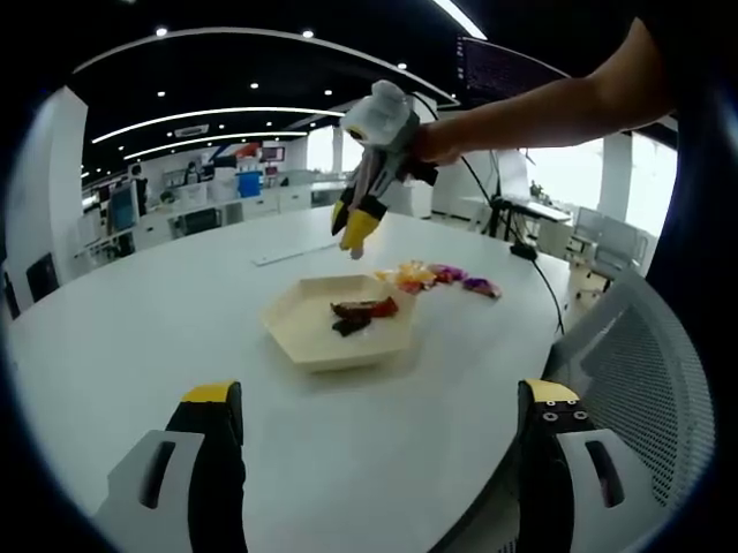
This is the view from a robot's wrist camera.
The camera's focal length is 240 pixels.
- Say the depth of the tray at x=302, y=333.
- ~0.311 metres
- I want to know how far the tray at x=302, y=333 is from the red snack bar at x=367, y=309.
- ~0.098 metres
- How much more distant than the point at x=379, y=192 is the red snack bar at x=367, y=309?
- ~0.077 metres
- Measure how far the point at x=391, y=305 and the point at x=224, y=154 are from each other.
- ~7.028 metres
